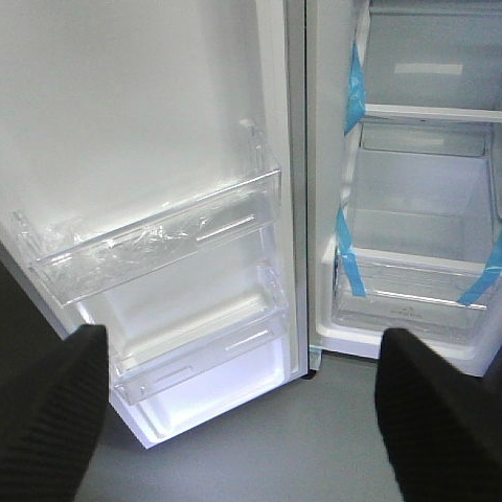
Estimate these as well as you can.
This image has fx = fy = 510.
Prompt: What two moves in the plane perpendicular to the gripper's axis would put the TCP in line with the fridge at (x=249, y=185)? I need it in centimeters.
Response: It's 0.5 cm right and 8.1 cm down in the gripper's frame.

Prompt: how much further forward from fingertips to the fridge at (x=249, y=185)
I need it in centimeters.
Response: Around 43.7 cm forward.

